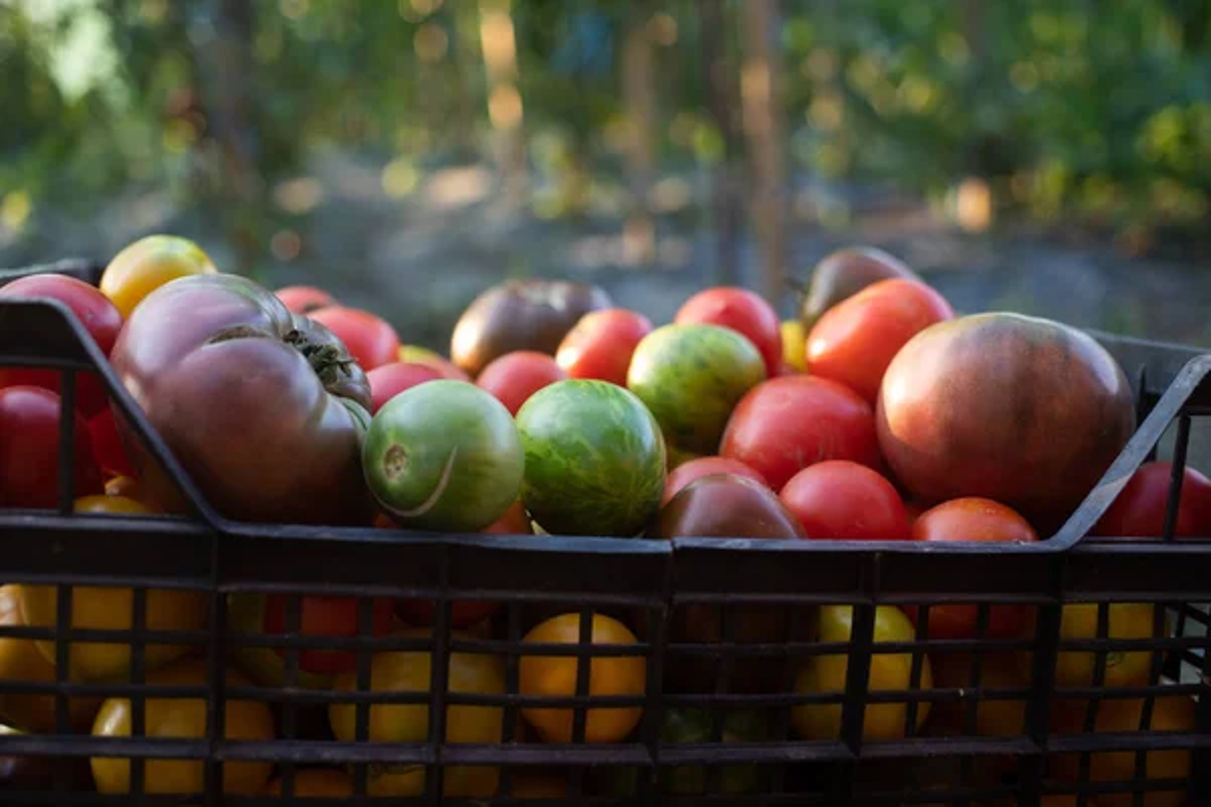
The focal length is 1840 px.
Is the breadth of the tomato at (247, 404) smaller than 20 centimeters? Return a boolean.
True
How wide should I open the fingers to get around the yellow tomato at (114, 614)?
About 6.4 centimeters across.
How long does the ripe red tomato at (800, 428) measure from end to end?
6.9 centimeters or so.
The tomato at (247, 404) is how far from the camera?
65.0 centimeters, roughly.
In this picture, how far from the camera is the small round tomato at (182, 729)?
Somewhere near 63.9 centimeters.
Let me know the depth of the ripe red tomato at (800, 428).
It's roughly 83.1 centimeters from the lens.
